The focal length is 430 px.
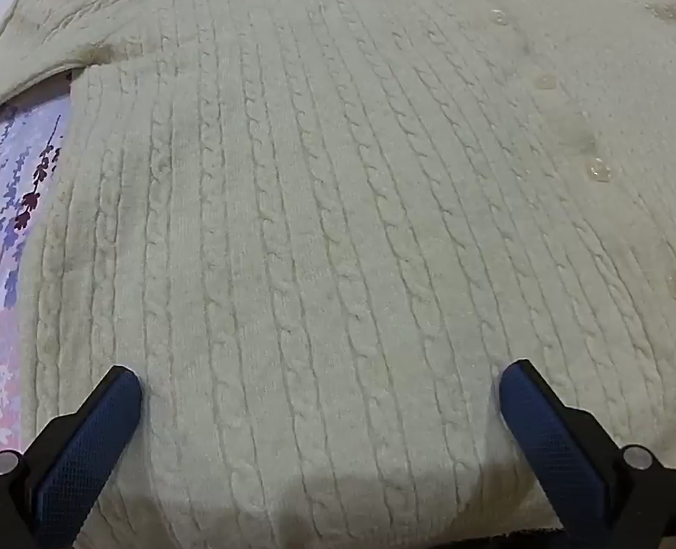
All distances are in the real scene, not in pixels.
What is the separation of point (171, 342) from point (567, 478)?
112 mm

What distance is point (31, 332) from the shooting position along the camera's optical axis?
0.118 metres

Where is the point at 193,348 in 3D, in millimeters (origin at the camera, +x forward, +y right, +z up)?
(122, -42, -22)

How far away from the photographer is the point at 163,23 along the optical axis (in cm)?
20.2

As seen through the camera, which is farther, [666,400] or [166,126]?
[166,126]

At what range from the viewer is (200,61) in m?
0.186

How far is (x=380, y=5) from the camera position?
0.216 metres

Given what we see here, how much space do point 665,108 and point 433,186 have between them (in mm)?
188

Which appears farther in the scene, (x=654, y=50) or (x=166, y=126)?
(x=654, y=50)

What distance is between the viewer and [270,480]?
0.347ft

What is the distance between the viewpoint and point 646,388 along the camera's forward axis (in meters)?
0.116

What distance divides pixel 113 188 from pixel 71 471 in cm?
10.8

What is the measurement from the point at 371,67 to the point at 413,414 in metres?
0.151

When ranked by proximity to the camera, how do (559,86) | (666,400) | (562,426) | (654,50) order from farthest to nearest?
(654,50) > (559,86) > (666,400) > (562,426)

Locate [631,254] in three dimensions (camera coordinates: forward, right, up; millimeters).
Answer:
(141, 115, 6)

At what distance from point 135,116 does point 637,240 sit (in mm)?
218

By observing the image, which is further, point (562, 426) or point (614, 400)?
point (614, 400)

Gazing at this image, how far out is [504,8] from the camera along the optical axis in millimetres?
228

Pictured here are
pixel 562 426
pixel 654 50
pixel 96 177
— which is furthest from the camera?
pixel 654 50

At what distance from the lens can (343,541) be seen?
10.5cm

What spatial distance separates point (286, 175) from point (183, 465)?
0.105 m

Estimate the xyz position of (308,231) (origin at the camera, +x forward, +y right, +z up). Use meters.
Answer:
(0.144, -0.010, 0.014)

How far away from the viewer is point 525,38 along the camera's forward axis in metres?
0.209
